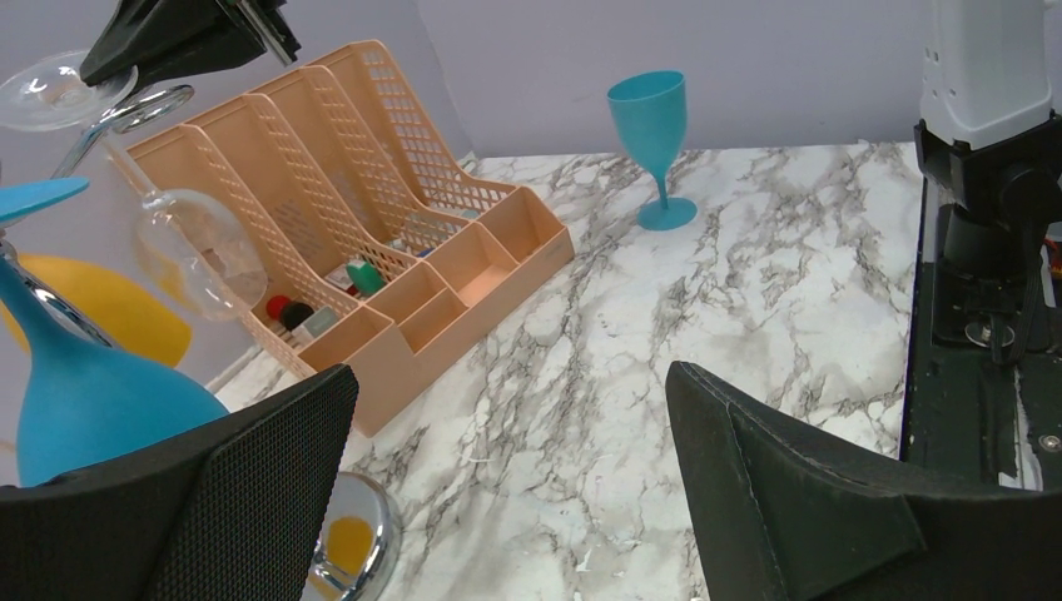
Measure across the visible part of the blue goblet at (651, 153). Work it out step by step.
Actual size ≈ 18.1 cm
Edge pixels: (644, 75), (659, 229)
Size in the image = √((659 - 644)² + (229 - 75)²) = 155 px
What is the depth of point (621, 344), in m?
0.53
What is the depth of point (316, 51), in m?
0.78
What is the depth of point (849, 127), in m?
0.73
